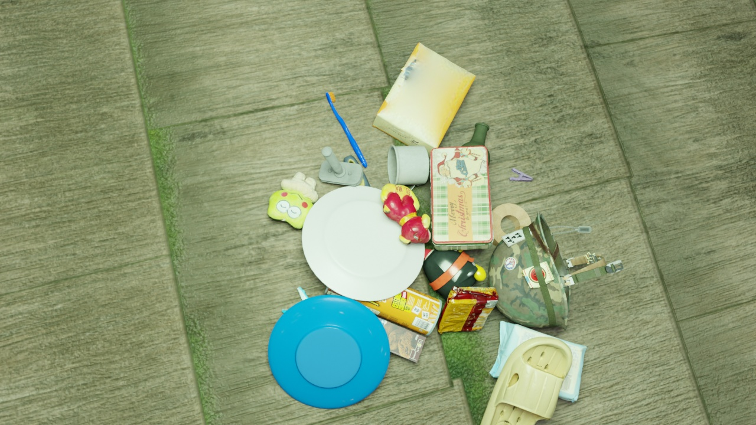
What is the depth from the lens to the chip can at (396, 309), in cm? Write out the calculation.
Opposite edges: (359, 301), (433, 329)
True size across the line of sight: about 15.2 cm
Apparent size = sqrt((433 - 359)^2 + (329 - 301)^2) = 79 px
Focal length: about 540 px
Distance from the camera = focal length * true size / apparent size = 540 * 15.2 / 79 = 103.9 cm
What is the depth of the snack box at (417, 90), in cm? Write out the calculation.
Opposite edges: (448, 59), (401, 142)
True size across the line of sight: about 20.0 cm
Apparent size = sqrt((448 - 401)^2 + (142 - 59)^2) = 95 px
Distance from the camera = focal length * true size / apparent size = 540 * 20.0 / 95 = 113.7 cm
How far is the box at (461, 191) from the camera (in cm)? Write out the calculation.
Opposite edges: (457, 147), (463, 250)
True size across the line of sight: about 19.9 cm
Apparent size = sqrt((463 - 457)^2 + (250 - 147)^2) = 103 px
Distance from the camera = focal length * true size / apparent size = 540 * 19.9 / 103 = 104.3 cm
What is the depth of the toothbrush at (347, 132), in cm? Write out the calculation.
Opposite edges: (327, 92), (364, 167)
True size across the line of sight: about 17.7 cm
Apparent size = sqrt((364 - 327)^2 + (167 - 92)^2) = 84 px
Distance from the camera = focal length * true size / apparent size = 540 * 17.7 / 84 = 113.8 cm
